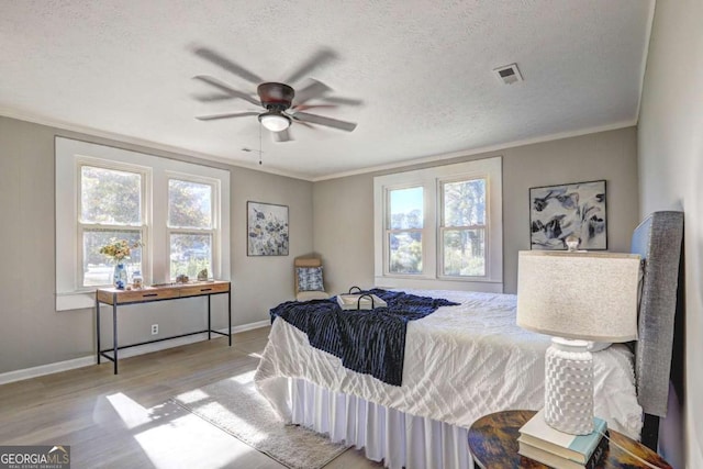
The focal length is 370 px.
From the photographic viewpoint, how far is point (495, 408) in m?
1.72

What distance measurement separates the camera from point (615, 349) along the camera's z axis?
5.07ft

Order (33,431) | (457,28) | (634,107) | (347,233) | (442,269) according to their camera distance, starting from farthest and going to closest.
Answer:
(347,233)
(442,269)
(634,107)
(33,431)
(457,28)

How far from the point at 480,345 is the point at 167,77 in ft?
9.09

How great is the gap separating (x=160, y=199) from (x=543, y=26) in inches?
169

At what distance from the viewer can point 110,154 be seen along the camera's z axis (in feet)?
13.5

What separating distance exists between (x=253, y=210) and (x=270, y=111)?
3.01 meters

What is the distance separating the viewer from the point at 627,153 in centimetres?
381

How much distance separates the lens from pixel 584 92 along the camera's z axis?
3068mm

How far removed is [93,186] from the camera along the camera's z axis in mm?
4066

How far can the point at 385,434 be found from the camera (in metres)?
2.13

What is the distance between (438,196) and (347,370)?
3498 mm

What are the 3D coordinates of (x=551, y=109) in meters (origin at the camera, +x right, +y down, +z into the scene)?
(1.87, -1.17, 3.42)

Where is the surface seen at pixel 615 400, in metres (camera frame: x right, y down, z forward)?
(1.04, 0.65, 1.45)

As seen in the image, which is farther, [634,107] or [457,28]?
[634,107]

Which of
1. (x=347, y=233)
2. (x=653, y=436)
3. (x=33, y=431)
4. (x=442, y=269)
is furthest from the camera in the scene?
(x=347, y=233)

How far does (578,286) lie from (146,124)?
405 centimetres

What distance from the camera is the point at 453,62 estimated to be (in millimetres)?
2523

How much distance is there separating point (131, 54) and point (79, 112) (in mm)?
1522

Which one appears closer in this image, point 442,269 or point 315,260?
point 442,269

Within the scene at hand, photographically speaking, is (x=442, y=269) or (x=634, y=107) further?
(x=442, y=269)

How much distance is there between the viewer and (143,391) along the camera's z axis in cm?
320

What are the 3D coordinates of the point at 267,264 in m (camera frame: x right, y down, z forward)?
(-1.32, 0.47, 5.79)
